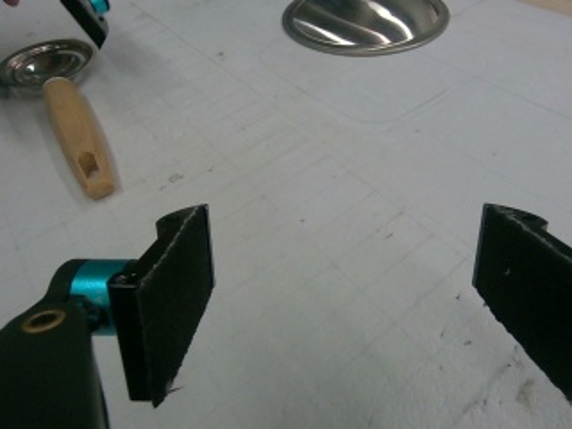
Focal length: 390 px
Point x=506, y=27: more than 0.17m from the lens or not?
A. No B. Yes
B
